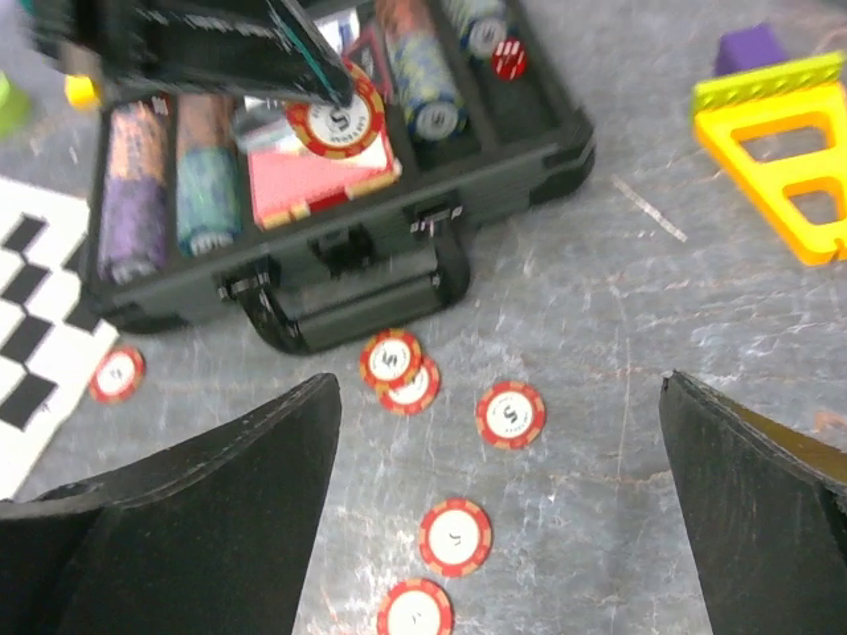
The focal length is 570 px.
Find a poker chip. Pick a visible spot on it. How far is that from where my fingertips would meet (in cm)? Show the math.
Where the fingertips would meet: pixel (499, 383), depth ≈ 15.0 cm
Poker chip: pixel (455, 532), depth ≈ 30.6 cm
Ahead = object depth - fingertip depth = 30.6 - 15.0 = 15.6 cm
Right of the fingertips ≈ -2.5 cm
Down from the fingertips ≈ 9.7 cm
Total distance = √(ahead² + right² + down²) = √(15.6² + (-2.5)² + 9.7²) = 18.5 cm
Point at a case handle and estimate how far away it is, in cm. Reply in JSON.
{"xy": [404, 300], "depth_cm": 35.4}
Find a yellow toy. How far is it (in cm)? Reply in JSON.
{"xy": [782, 98], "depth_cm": 38.0}
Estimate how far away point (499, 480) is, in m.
0.317
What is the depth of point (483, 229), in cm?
39.3
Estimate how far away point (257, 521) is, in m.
0.099
